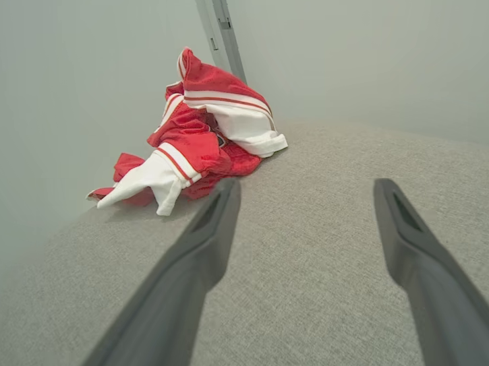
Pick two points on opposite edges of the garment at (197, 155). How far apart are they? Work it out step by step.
True span ≈ 19.2 cm
Endpoints: (159, 215), (244, 84)
Span in the image = √((244 - 159)² + (215 - 84)²) = 156 px
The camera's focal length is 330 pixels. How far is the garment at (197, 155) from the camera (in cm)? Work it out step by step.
Distance = focal length × true span / span in the image = 330 × 19.2 / 156 = 40.6 cm
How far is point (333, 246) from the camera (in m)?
0.281
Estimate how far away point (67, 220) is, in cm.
80.8
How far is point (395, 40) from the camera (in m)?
0.700
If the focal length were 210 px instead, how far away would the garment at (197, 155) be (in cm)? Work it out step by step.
Distance = focal length × true span / span in the image = 210 × 19.2 / 156 = 25.8 cm
